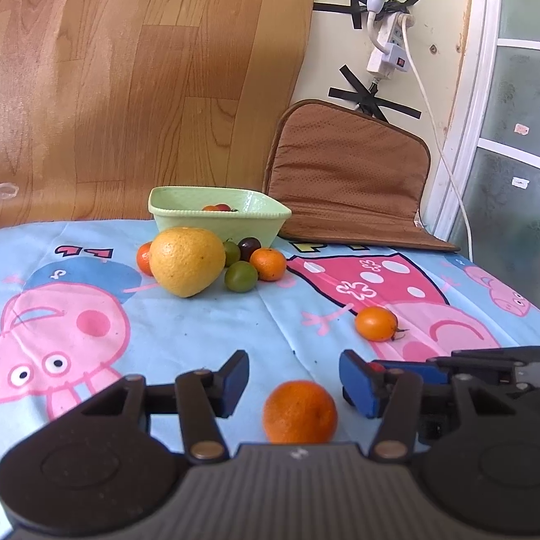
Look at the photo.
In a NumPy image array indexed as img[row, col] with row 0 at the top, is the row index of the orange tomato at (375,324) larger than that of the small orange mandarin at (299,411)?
No
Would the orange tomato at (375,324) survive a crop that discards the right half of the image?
No
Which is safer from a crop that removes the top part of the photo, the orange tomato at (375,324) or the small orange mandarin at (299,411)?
The small orange mandarin
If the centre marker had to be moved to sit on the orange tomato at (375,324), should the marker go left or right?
Right
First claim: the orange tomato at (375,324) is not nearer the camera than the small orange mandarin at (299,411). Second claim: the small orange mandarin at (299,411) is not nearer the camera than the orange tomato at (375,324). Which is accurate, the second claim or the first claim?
The first claim
